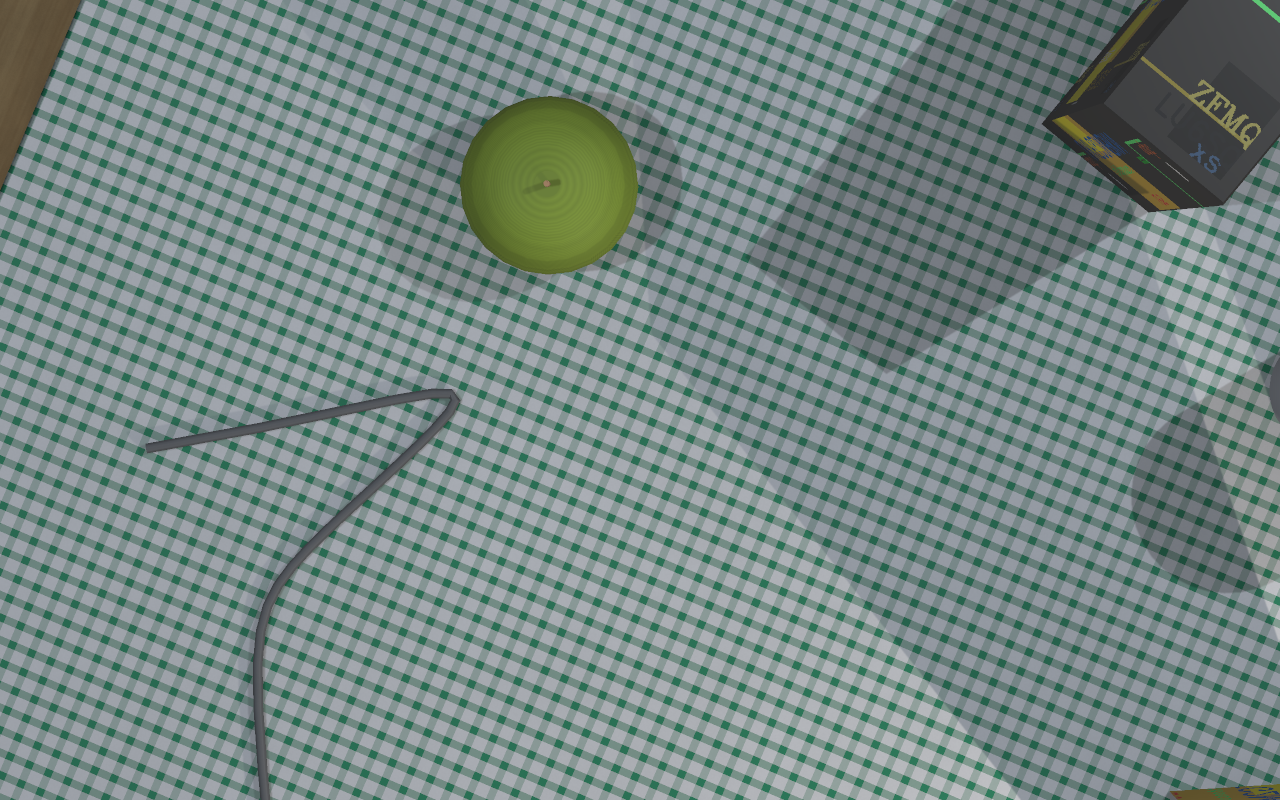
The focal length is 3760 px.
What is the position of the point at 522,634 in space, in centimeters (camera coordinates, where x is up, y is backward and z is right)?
(-9.9, -158.2, -4.9)

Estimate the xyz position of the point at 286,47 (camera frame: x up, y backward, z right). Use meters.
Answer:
(0.147, -1.573, -0.148)

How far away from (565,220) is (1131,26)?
242mm

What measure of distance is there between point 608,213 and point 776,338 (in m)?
0.104

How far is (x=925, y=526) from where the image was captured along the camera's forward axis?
1580 millimetres

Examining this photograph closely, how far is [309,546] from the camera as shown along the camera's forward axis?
157.6cm

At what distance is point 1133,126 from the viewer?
136.9 centimetres

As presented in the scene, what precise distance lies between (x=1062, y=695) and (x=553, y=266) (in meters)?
0.283

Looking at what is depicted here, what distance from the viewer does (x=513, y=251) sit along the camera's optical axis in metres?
1.523

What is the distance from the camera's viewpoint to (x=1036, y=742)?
1.583 m

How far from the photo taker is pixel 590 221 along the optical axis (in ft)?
4.968

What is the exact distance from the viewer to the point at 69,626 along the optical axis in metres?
1.582

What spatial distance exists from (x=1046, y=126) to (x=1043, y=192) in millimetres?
28

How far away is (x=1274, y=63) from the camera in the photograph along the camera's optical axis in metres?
1.368

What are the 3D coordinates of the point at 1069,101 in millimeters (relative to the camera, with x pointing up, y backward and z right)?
(121, -1521, 174)

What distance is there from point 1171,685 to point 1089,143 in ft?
0.784

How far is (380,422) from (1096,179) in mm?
317

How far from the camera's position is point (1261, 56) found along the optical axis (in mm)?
1368
